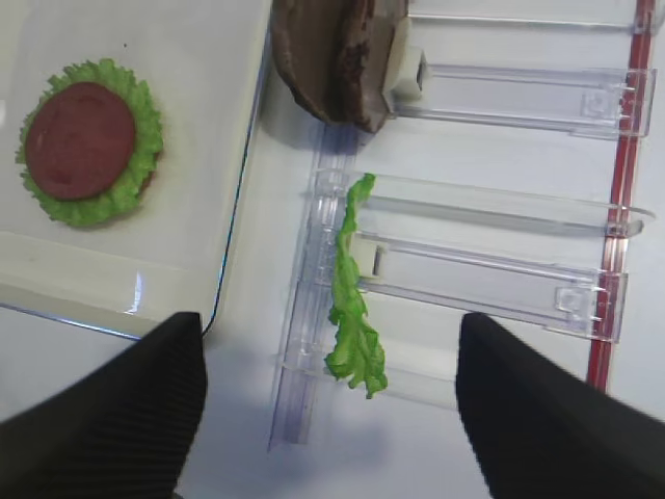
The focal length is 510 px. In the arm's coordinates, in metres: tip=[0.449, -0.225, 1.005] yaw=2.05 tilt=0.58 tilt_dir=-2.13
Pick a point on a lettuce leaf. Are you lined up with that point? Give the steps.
Lettuce leaf: pixel (353, 301)
Spot straight below the gripper: (432, 311)
Offset right in the image ≈ -0.020 m
Offset up in the image ≈ 0.007 m
Image right, in the arm's axes = (cos(yaw), sin(yaw)) = (cos(2.05), sin(2.05)) = (-0.461, 0.887)
Image up, in the arm's axes = (-sin(yaw), cos(yaw)) = (-0.887, -0.461)
Move = offset right · image right + offset up · image up = -0.020 · (-0.461, 0.887) + 0.007 · (-0.887, -0.461) = (0.003, -0.021) m
Goal = tip + move = (0.449, -0.225) + (0.003, -0.021) = (0.452, -0.246) m
Distance to move = √(0.003² + (-0.021)²) = 0.021 m
Lined up (within 0.02 m)? 0.021 ≥ 0.02, so no
